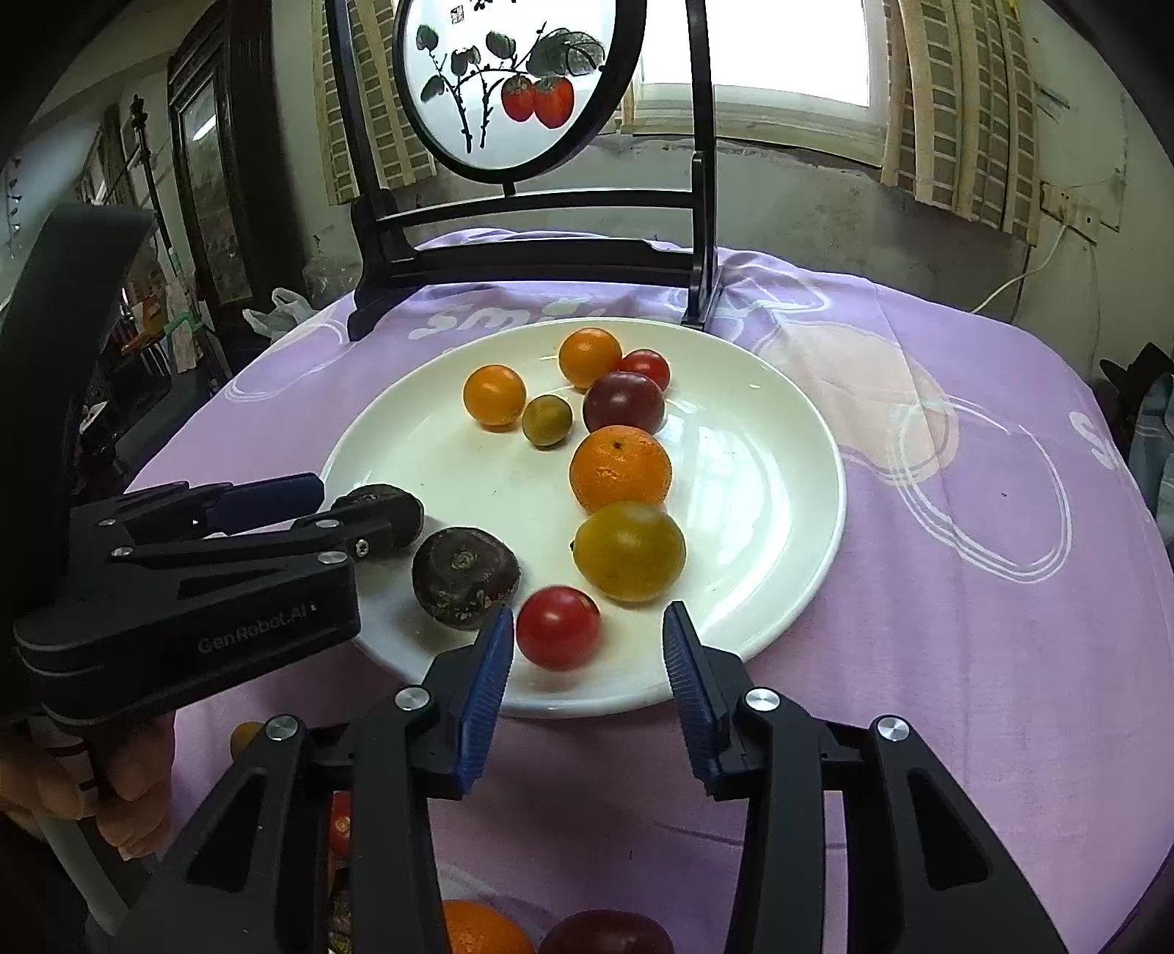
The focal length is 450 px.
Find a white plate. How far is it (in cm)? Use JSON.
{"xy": [756, 498], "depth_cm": 20.6}
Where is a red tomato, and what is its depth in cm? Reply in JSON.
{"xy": [560, 617], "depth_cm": 14.3}
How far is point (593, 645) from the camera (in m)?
0.149
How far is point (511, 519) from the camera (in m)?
0.214
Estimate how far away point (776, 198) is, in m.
0.715
